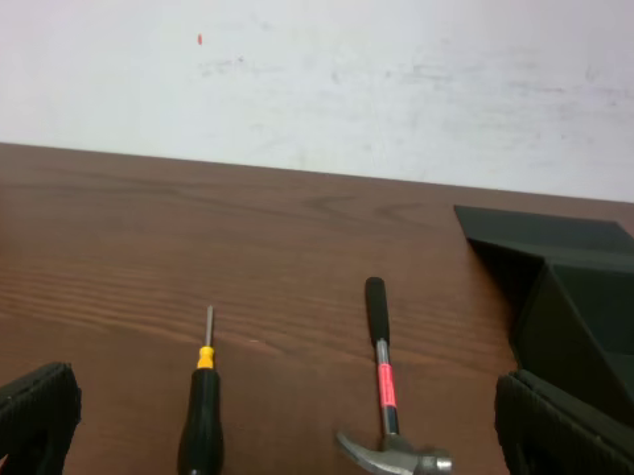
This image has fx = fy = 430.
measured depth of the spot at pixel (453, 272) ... 43.7 centimeters
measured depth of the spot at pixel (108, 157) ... 62.5 centimeters
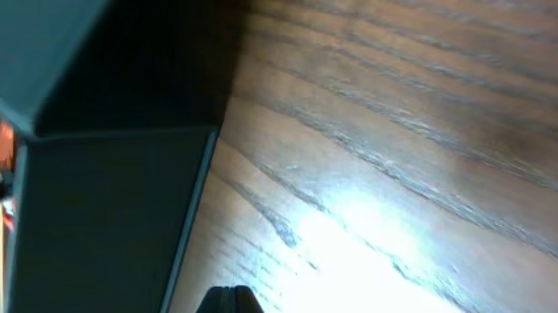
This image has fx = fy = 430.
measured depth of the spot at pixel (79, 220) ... 13.3 centimeters
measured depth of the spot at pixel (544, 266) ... 12.2 centimeters
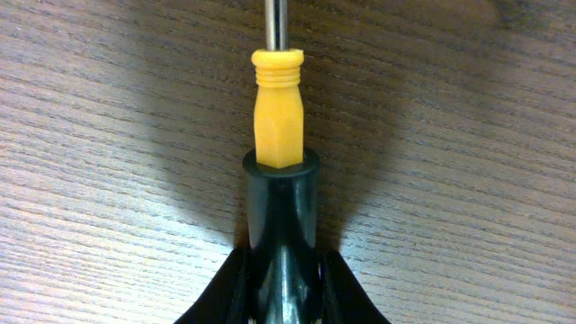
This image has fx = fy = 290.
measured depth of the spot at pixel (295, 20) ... 6.5 centimeters
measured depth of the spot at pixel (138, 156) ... 8.1 centimeters
